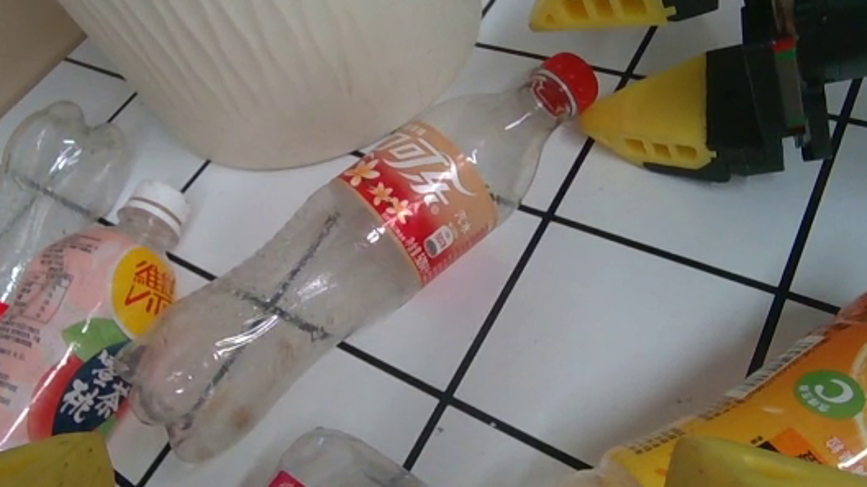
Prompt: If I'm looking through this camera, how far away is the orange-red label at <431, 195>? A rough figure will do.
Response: 25 cm

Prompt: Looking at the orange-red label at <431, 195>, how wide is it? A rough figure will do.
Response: 6 cm

